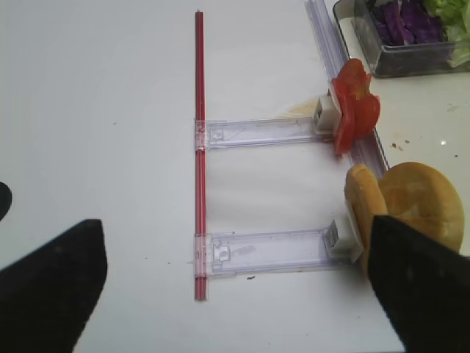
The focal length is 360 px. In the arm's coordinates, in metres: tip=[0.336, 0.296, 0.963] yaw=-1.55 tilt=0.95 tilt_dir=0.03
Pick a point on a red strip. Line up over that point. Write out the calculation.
Red strip: at (201, 281)
Going straight down, the gripper lands at: (238, 334)
Offset right in the picture ≈ -0.032 m
Offset up in the picture ≈ 0.043 m
Picture right, in the arm's axes = (cos(yaw), sin(yaw)) = (cos(-1.55), sin(-1.55)) = (0.021, -1.000)
Picture up, in the arm's axes = (-sin(yaw), cos(yaw)) = (1.000, 0.021)
Move = offset right × picture right + offset up × picture up = -0.032 × (0.021, -1.000) + 0.043 × (1.000, 0.021) = (0.042, 0.033) m
Target = tip + move = (0.336, 0.296) + (0.042, 0.033) = (0.378, 0.329) m
Length of the move = √(0.042² + 0.033²) = 0.053 m
Already lined up (within 0.02 m)? 0.053 ≥ 0.02, so no
